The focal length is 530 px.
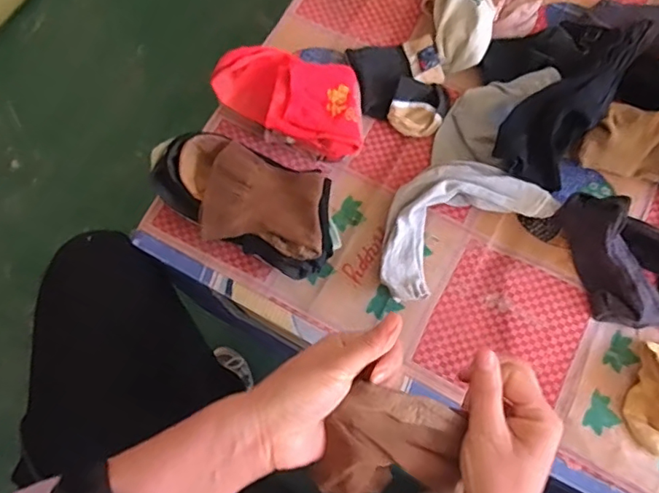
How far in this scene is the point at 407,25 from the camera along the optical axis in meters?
0.682

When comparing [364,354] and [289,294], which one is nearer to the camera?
[364,354]

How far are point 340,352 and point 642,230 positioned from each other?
378 millimetres

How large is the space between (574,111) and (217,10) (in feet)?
3.427

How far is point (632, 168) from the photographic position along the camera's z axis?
0.599 metres

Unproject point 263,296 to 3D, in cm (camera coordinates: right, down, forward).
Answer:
(-7.1, 5.4, 57.7)

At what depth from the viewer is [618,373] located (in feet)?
1.784

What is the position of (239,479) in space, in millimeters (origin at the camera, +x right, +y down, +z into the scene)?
(-58, 151, 345)

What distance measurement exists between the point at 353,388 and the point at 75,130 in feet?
3.835

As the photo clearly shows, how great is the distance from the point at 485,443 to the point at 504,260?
27.3 centimetres

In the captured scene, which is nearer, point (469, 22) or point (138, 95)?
point (469, 22)

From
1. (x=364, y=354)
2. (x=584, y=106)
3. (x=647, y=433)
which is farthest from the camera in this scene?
(x=584, y=106)

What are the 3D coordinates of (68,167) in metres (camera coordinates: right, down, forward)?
(-0.610, -0.184, 1.253)

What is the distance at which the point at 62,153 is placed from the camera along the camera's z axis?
126.4 centimetres

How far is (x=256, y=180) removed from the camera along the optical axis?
0.551 m

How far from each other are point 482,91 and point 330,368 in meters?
0.408

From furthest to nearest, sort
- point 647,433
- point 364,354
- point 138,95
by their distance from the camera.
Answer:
point 138,95, point 647,433, point 364,354

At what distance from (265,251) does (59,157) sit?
3.094 ft

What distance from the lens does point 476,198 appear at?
0.583 m

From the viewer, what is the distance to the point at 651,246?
536 millimetres

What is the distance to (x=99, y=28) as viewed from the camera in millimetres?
1356

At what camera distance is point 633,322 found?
54.9 centimetres

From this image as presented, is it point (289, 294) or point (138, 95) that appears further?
point (138, 95)
